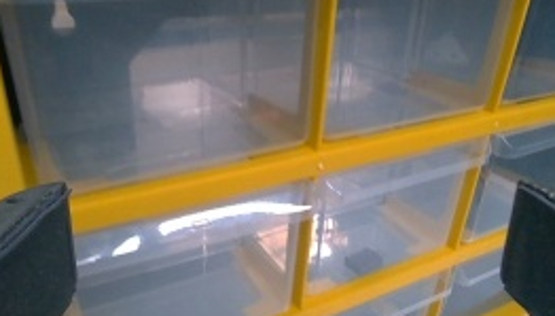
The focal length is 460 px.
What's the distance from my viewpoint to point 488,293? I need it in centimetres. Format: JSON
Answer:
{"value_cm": 38.2}
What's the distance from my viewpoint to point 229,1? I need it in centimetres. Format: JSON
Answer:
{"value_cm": 16.2}
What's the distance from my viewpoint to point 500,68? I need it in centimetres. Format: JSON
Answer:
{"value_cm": 25.9}
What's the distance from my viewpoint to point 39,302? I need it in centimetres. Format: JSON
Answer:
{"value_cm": 7.8}
